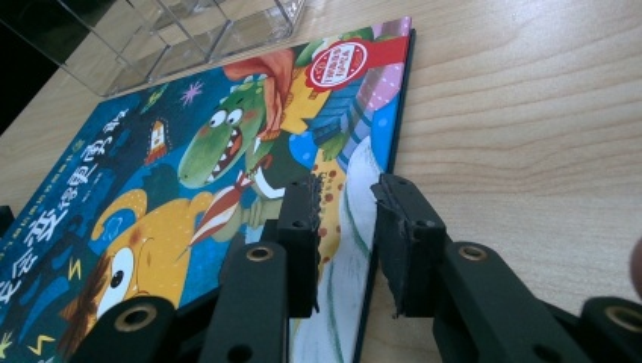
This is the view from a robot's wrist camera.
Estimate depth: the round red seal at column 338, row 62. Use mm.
171 millimeters
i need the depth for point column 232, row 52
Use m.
0.251 meters
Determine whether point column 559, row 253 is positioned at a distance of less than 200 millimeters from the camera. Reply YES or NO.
YES
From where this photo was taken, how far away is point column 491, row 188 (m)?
0.110 meters
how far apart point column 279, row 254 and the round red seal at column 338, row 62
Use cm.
13.0 centimeters
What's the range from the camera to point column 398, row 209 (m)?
0.079 meters
